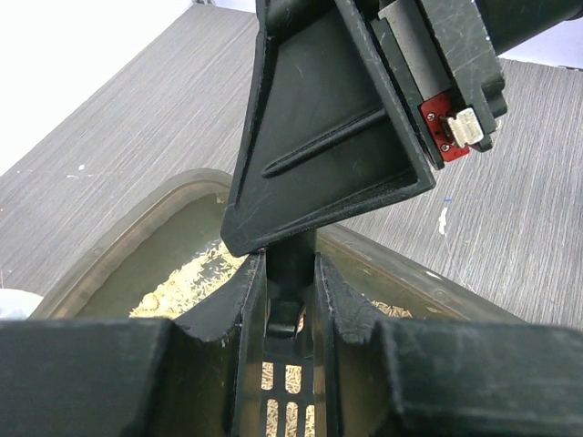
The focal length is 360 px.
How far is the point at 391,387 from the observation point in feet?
0.129

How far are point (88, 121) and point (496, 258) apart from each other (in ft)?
1.844

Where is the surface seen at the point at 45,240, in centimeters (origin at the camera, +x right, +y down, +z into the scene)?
(-29.1, 2.4, 41.5)

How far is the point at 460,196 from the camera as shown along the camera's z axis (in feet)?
1.209

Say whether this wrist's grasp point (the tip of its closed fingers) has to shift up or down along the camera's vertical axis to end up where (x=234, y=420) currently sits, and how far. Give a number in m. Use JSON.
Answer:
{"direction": "down", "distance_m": 0.025}

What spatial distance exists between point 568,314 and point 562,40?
1.258ft

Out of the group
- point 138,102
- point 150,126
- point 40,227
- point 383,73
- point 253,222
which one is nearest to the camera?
point 383,73

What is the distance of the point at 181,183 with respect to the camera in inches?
11.14

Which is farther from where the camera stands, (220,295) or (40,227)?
(40,227)

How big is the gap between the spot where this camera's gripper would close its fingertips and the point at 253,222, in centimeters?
2.9

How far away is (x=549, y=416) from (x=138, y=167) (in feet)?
1.602

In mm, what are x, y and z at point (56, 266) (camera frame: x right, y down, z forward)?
(-262, 51, 393)

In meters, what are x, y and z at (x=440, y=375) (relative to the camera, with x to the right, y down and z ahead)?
(0.013, 0.014, 0.031)

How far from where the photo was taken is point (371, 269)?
10.24 inches

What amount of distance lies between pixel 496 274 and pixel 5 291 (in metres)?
0.459

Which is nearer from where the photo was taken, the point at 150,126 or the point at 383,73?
the point at 383,73

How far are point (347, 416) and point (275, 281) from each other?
0.248 ft

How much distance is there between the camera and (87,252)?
0.256 m

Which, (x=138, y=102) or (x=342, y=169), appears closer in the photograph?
(x=342, y=169)

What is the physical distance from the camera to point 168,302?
34.4 cm

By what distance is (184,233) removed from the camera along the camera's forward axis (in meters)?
0.352

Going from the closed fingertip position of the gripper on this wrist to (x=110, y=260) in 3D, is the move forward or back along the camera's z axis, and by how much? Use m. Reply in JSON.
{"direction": "forward", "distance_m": 0.118}

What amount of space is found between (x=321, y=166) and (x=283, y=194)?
1.7 cm

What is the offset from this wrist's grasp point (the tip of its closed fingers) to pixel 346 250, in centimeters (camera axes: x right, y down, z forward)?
(4.3, 0.6, 11.6)

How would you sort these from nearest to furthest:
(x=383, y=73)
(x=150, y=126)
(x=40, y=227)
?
(x=383, y=73)
(x=40, y=227)
(x=150, y=126)

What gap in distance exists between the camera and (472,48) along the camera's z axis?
8.2 cm

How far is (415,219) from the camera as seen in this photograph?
0.361 meters
